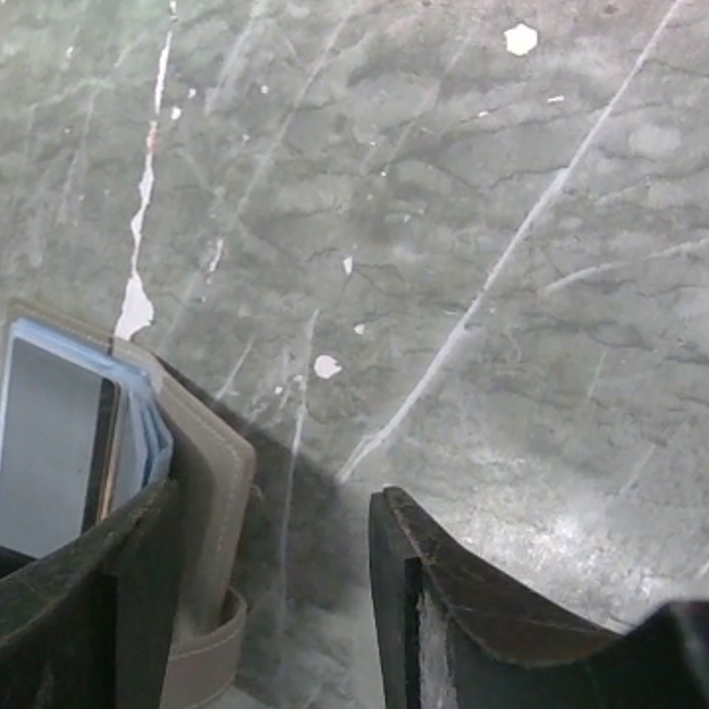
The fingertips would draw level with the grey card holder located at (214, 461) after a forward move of 4 cm.
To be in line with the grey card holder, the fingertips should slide 2 cm left.
